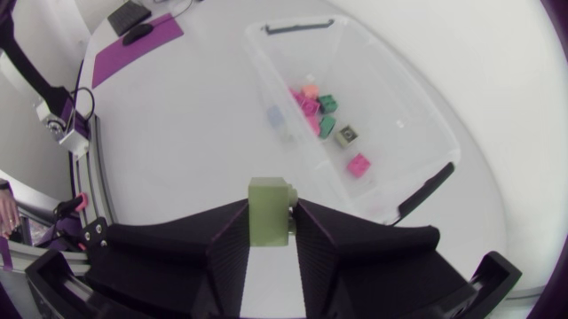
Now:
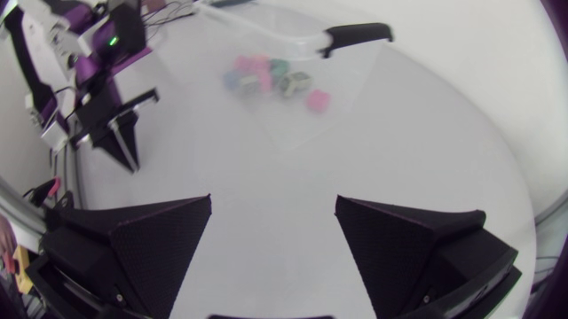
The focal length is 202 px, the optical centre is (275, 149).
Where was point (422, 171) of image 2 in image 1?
hidden
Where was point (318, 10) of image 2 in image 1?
[394, 78]
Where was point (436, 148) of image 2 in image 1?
[441, 227]
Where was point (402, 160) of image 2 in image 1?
hidden
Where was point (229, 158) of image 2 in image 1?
hidden
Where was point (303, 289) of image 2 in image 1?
out of view
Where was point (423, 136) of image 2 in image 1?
[436, 214]
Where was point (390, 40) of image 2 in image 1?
[450, 177]
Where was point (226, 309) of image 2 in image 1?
out of view
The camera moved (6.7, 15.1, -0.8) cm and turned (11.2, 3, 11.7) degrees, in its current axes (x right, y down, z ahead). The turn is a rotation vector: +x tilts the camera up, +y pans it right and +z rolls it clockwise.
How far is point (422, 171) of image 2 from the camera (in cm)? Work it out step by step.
Match in image 1: hidden, so can't triangulate
Estimated depth ≈ 26.6 cm
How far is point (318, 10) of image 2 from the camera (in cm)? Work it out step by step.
Match in image 1: (394, 78)
Lens distortion: too large to triangulate
Estimated depth ≈ 27.6 cm
